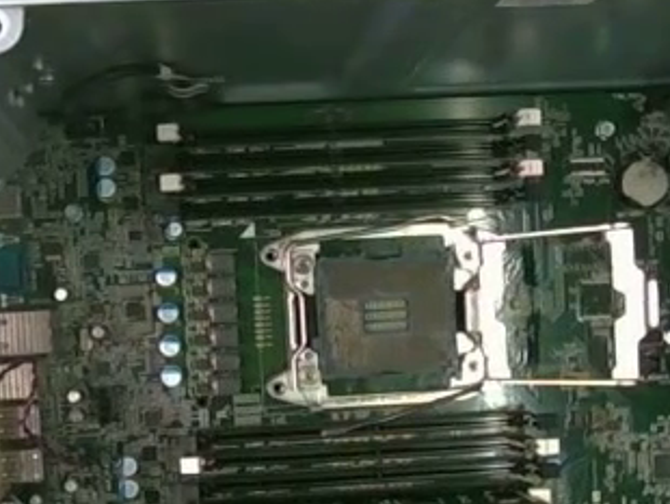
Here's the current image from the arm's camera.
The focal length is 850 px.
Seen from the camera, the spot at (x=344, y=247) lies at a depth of 37 cm.
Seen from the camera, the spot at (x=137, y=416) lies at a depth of 35 cm.
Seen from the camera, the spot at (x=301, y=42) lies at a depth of 27 cm.
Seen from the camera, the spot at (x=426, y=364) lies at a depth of 37 cm.
